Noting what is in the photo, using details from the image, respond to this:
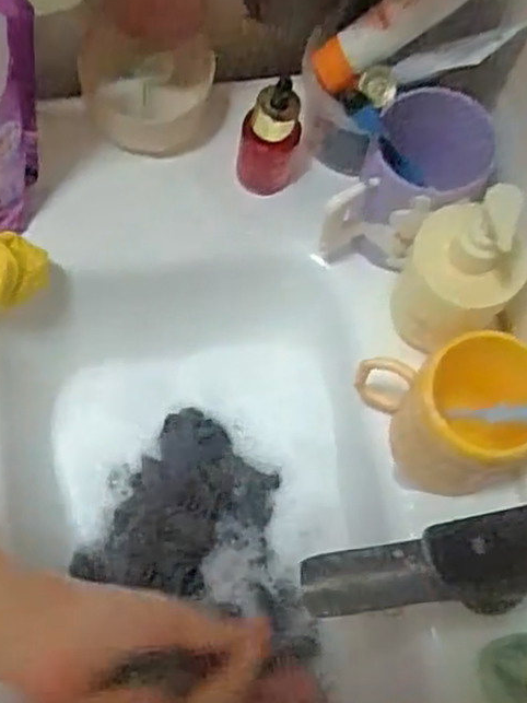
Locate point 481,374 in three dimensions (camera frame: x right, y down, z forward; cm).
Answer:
(15.9, 2.1, 59.5)

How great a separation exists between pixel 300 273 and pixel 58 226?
0.682 ft

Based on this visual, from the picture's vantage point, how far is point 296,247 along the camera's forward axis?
2.159 feet

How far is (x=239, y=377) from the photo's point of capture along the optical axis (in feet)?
2.234

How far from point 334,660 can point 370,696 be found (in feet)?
0.131

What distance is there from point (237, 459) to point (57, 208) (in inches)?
10.39

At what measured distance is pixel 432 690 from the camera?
0.588 metres

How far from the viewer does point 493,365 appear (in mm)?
590

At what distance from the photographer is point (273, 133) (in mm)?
634

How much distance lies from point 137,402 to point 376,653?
0.960ft

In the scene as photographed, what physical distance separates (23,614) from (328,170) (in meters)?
0.475

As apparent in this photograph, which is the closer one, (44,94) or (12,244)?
(12,244)

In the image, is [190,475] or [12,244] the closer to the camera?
[12,244]

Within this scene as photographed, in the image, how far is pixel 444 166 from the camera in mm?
596

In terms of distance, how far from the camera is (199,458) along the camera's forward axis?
0.656 meters

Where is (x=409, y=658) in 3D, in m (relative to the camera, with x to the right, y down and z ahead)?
(0.117, 0.247, 0.598)

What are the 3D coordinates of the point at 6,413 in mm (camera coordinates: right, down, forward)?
(-209, 51, 607)

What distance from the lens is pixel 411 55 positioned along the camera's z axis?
25.11 inches

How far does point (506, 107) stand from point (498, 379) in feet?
0.708

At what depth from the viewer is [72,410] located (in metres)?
0.659
